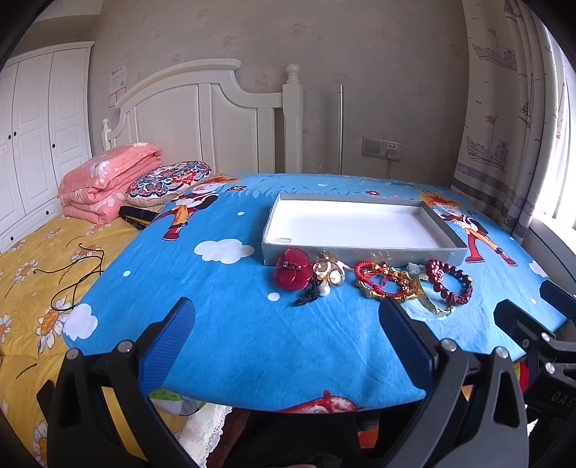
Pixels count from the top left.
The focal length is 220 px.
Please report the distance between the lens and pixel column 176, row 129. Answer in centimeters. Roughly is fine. 100 centimeters
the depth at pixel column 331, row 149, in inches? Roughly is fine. 36 inches
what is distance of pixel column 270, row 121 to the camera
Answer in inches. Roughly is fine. 34 inches
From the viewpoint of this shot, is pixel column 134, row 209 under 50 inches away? yes
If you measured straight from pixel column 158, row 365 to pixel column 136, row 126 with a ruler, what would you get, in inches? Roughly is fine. 61 inches
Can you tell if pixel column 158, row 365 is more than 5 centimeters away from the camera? yes
